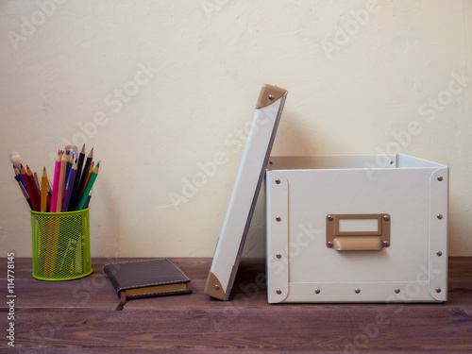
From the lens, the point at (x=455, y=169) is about 47.8 inches away.
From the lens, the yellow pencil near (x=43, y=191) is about 43.1 inches away.
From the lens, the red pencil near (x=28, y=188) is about 43.3 inches away.
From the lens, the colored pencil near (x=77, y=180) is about 43.4 inches away.
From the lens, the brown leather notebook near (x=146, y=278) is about 41.5 inches away.
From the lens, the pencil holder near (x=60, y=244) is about 43.3 inches away.
